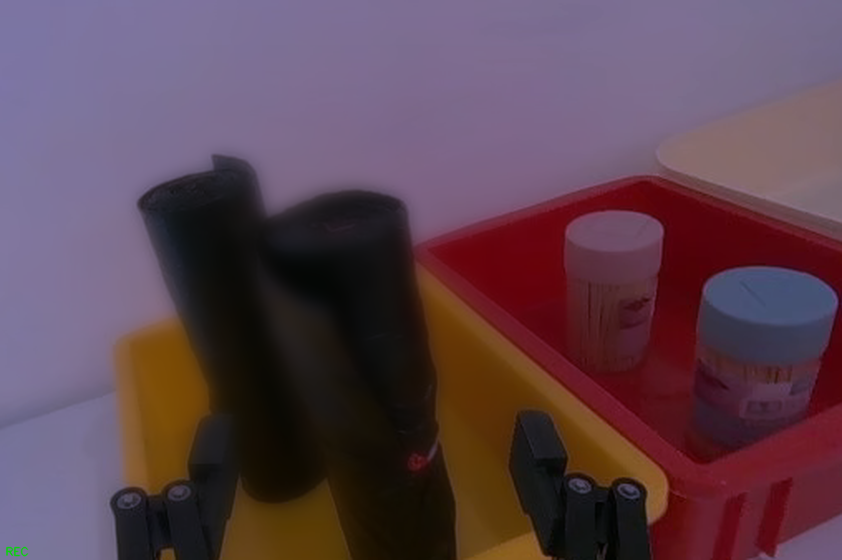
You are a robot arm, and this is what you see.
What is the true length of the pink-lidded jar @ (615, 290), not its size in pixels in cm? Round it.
10
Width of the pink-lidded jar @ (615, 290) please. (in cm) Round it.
5
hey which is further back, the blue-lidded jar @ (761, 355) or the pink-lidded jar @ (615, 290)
pink-lidded jar
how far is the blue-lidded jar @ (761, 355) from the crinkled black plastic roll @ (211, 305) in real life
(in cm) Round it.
24
